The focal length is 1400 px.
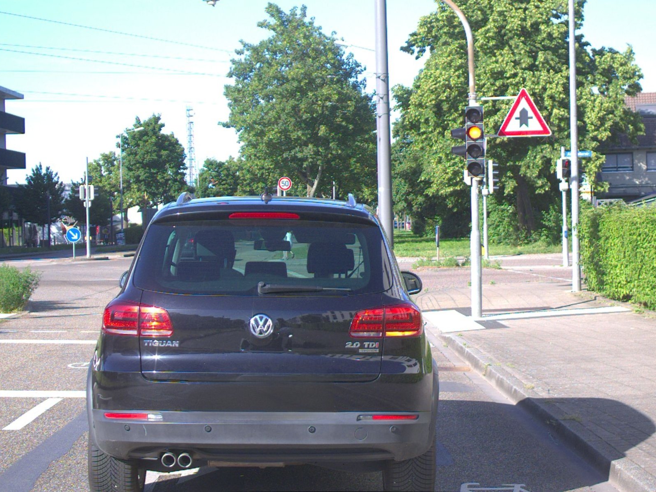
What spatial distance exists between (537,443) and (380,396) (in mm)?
3396

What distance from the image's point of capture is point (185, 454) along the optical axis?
22.5 ft

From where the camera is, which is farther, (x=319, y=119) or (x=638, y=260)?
(x=319, y=119)

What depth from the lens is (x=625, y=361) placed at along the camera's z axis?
560 inches

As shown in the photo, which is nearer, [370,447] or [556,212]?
[370,447]

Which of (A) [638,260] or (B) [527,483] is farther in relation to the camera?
(A) [638,260]

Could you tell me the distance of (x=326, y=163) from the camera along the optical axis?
69770 mm

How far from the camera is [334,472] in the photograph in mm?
7471

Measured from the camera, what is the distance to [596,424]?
10.00 metres

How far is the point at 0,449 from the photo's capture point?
9.44m

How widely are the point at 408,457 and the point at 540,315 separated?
15.4m

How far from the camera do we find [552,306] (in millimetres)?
23883

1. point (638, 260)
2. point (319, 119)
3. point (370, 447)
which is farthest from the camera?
point (319, 119)

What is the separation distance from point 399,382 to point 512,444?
328cm

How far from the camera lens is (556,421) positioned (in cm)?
1052

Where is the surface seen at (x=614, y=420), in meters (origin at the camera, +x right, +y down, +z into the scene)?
(2.09, 1.26, 10.23)

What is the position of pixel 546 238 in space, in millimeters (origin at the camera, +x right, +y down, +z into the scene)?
(8427, -270, 54056)

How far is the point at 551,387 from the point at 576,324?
25.0ft

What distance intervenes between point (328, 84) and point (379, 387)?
6329 centimetres

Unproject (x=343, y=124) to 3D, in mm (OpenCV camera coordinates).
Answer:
(767, -5945, 68950)

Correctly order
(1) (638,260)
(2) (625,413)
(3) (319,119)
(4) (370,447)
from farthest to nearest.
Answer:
(3) (319,119), (1) (638,260), (2) (625,413), (4) (370,447)

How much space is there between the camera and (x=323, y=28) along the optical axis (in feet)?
225

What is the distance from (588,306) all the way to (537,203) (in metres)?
31.4
